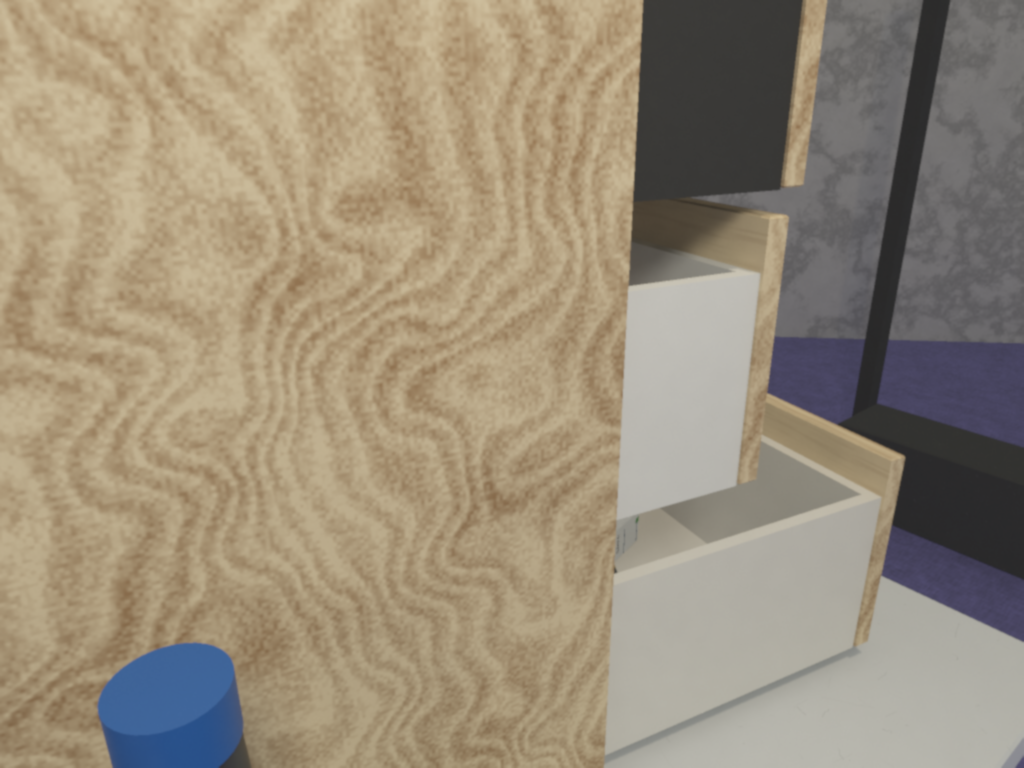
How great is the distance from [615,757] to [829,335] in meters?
3.060

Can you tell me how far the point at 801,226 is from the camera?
3044 millimetres

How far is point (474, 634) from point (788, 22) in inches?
11.74

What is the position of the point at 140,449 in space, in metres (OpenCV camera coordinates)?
(-0.120, 0.021, 0.246)

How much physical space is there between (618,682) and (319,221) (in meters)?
0.300

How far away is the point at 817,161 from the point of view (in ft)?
9.679

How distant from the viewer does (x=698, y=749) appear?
446mm

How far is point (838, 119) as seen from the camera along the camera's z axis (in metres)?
2.888

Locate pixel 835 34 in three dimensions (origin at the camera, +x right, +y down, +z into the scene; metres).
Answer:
(1.189, -1.285, 2.787)

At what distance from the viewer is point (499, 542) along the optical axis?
0.325 m

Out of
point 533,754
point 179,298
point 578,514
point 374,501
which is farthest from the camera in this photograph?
point 533,754

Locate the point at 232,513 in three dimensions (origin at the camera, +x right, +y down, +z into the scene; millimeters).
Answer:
(-98, 46, 267)

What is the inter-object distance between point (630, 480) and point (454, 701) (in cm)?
13.1

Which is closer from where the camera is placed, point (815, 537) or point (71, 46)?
point (71, 46)

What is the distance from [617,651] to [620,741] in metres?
0.066

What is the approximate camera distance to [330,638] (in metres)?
0.302

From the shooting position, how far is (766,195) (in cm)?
301.6

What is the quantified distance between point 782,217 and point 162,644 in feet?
1.040

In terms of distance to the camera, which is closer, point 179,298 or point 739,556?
point 179,298

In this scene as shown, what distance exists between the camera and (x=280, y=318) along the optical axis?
252mm

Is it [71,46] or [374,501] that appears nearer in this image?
[71,46]

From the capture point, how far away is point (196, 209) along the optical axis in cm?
23.0

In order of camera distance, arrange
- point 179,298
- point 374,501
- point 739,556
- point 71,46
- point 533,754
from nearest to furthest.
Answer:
1. point 71,46
2. point 179,298
3. point 374,501
4. point 533,754
5. point 739,556
